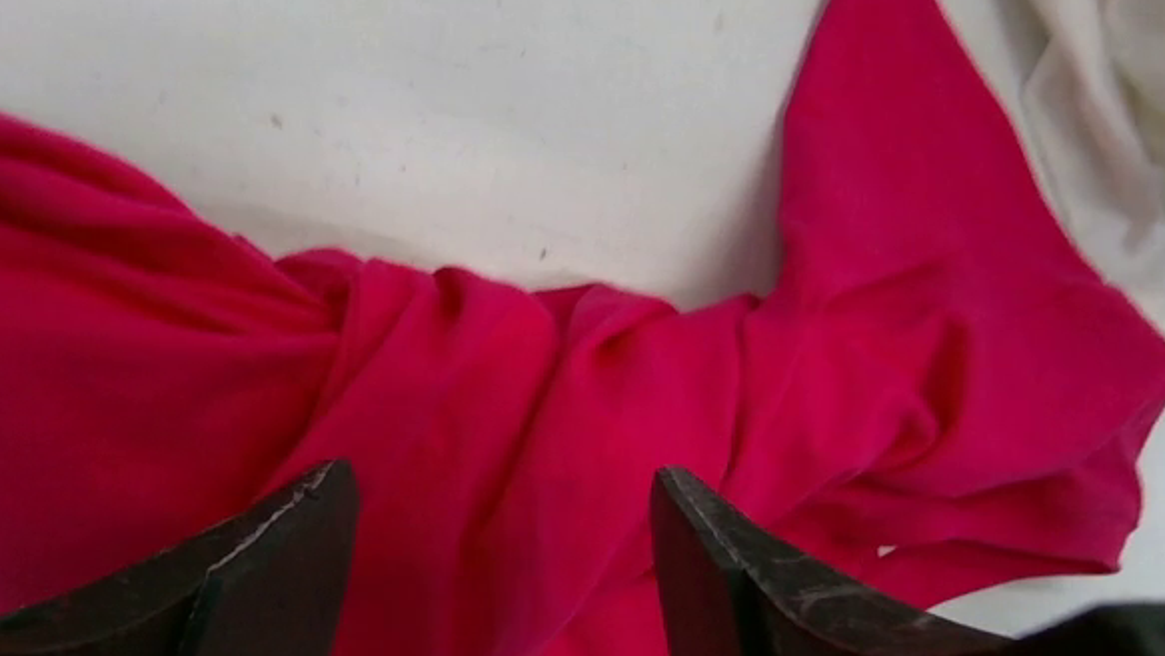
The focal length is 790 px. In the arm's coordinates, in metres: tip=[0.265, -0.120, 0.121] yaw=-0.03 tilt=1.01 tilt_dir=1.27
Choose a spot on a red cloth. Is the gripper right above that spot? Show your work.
Red cloth: at (940, 395)
Spot straight below the gripper: (416, 470)
Offset right in the picture: about 0.181 m
Offset up in the picture: about 0.024 m
Picture right, in the arm's axes = (cos(yaw), sin(yaw)) = (cos(-0.03), sin(-0.03)) = (1.000, -0.030)
Picture up, in the arm's axes = (-sin(yaw), cos(yaw)) = (0.030, 1.000)
Move = offset right * picture right + offset up * picture up = 0.181 * (1.000, -0.030) + 0.024 * (0.030, 1.000) = (0.182, 0.019) m
Target = tip + move = (0.265, -0.120) + (0.182, 0.019) = (0.447, -0.101) m
Length of the move = sqrt(0.182^2 + 0.019^2) = 0.183 m
Lined up (within 0.02 m)? 0.183 >= 0.02, so no
